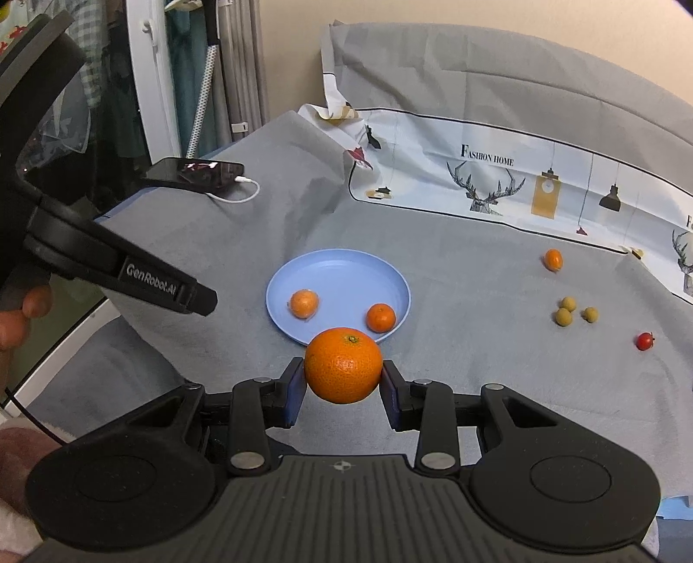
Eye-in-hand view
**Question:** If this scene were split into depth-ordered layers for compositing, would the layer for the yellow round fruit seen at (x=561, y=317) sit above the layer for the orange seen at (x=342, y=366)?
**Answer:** No

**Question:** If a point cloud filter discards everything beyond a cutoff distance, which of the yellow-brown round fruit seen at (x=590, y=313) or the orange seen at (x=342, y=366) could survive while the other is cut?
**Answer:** The orange

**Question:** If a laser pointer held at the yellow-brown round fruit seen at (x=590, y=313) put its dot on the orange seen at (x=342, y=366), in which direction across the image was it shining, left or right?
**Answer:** Left

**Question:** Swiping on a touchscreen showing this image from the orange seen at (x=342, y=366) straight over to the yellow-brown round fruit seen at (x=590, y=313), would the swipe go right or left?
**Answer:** Right

